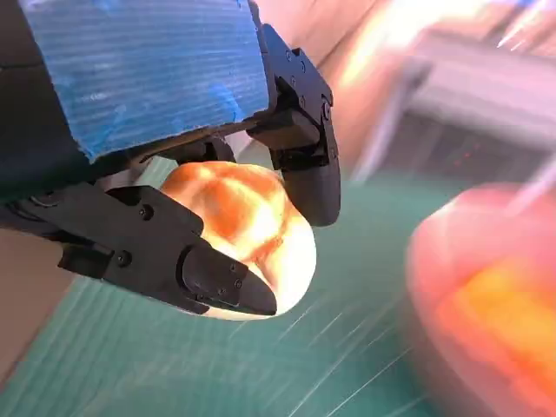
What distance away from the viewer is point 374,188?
1.441 feet

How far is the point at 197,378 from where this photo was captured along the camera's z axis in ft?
0.762

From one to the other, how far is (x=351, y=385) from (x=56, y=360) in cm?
20.3

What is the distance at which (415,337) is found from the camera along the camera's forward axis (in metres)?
0.285

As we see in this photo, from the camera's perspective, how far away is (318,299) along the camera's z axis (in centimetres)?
29.7

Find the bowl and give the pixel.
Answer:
[486, 304]

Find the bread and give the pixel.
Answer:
(242, 234)

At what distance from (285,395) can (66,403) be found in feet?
0.453

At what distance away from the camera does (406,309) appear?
0.304 m

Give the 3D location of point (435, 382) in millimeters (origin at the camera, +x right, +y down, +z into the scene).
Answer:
(121, 132, 258)

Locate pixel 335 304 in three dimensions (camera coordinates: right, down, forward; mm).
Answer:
(51, 81, 296)

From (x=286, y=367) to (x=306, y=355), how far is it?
1.9 cm

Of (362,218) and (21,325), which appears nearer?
(21,325)

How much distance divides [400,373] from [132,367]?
19.6cm

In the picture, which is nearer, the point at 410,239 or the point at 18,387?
the point at 18,387

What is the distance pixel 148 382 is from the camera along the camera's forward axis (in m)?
0.225

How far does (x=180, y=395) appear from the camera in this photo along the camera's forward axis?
222 millimetres

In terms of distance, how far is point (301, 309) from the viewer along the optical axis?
285 millimetres

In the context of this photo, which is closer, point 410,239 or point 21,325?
point 21,325
